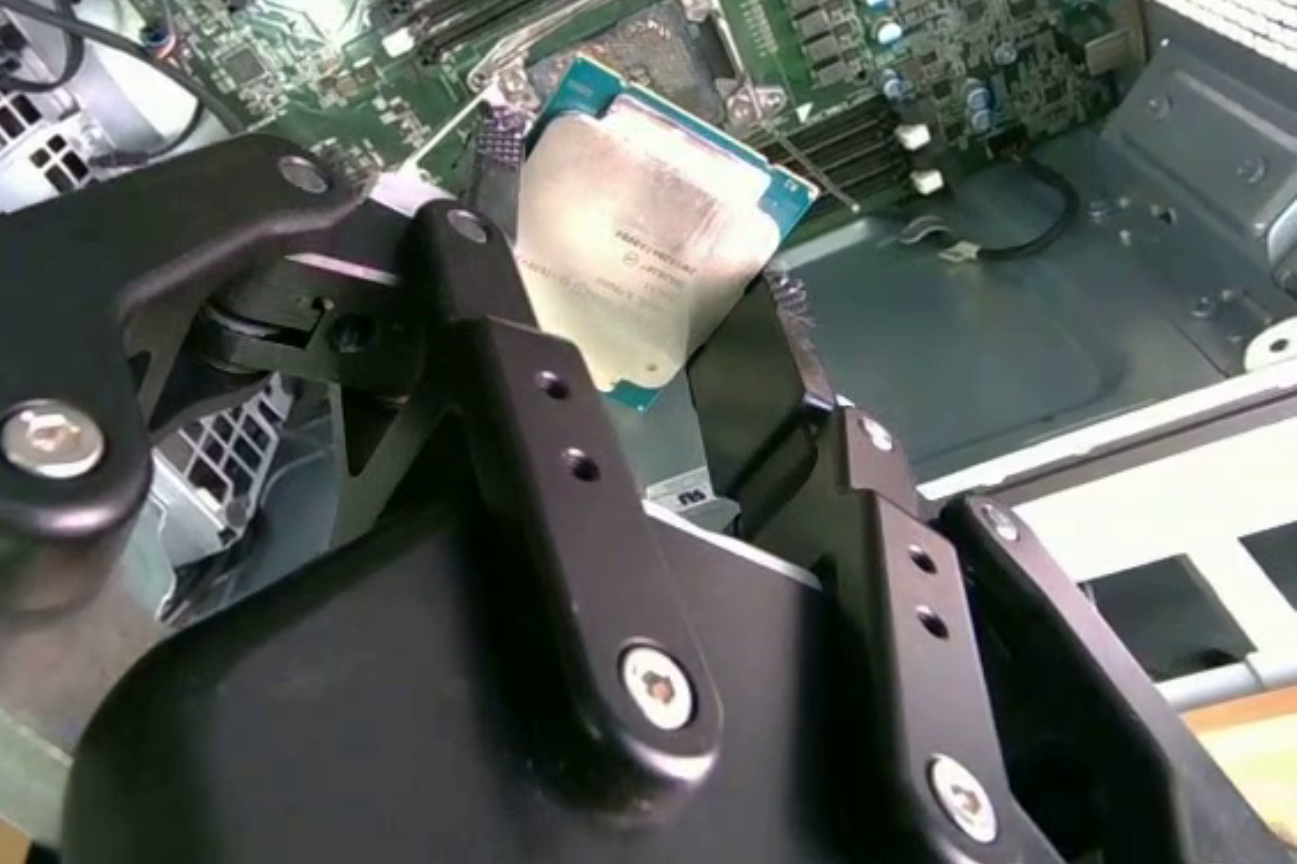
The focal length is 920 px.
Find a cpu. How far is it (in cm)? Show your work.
Location: (646, 222)
Edges: (525, 156), (733, 305)
Span in pixels = √((733 − 525)² + (305 − 156)²) = 256 px
True span ≈ 4.3 cm
Distance from the camera = focal length × true span ÷ span in pixels = 920 × 4.3 ÷ 256 = 15.5 cm
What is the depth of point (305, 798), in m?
0.05
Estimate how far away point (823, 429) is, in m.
0.12
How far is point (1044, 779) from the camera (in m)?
0.09
